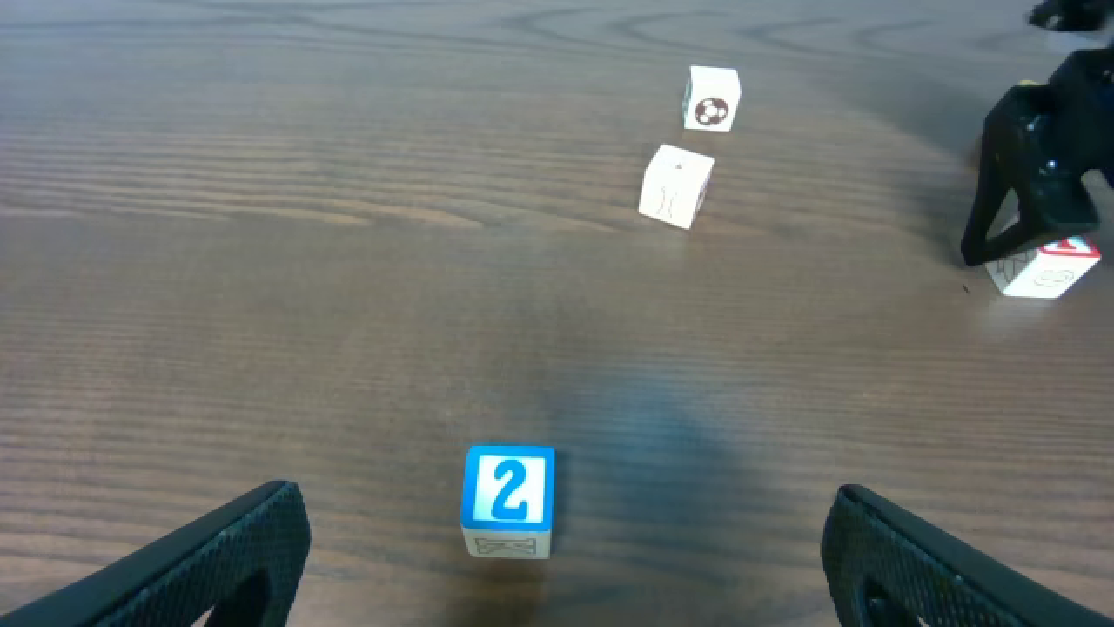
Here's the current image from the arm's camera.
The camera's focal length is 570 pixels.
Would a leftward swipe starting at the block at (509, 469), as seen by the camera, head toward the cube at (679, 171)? No
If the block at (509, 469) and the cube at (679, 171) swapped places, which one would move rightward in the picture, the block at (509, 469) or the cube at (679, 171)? The block
